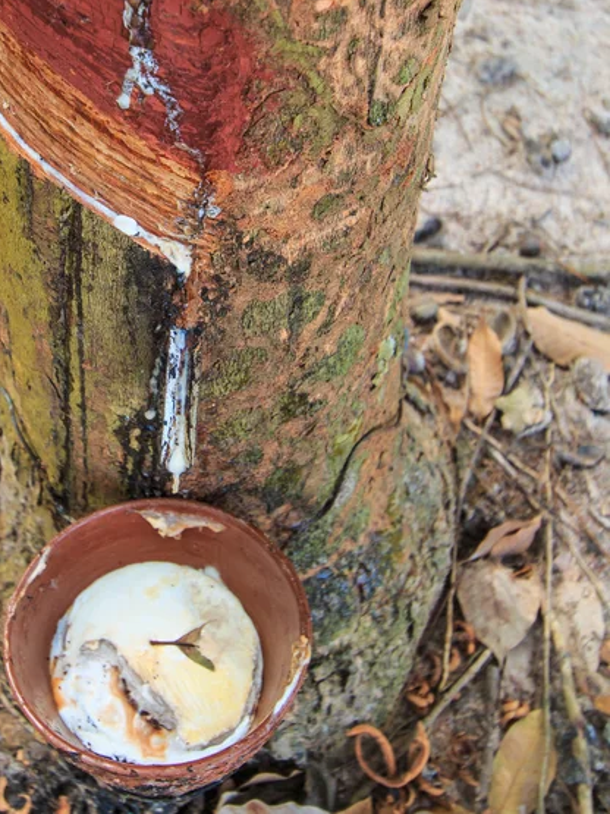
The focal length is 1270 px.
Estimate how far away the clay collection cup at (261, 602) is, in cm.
58.4
